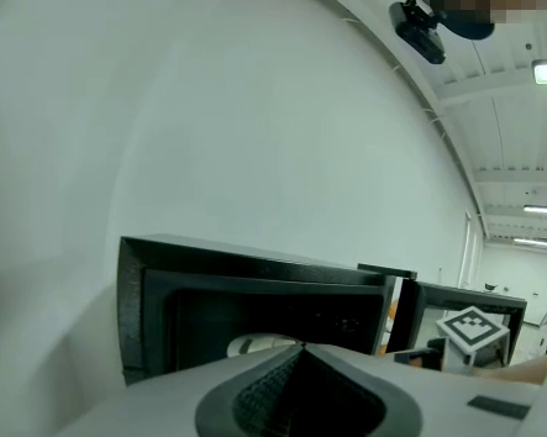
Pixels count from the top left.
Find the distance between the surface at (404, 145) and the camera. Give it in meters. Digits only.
1.214
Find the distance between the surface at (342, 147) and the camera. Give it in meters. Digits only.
0.911
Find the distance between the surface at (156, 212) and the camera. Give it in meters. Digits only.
0.556
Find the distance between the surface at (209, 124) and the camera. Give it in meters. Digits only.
0.640
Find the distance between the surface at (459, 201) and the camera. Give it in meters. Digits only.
1.971
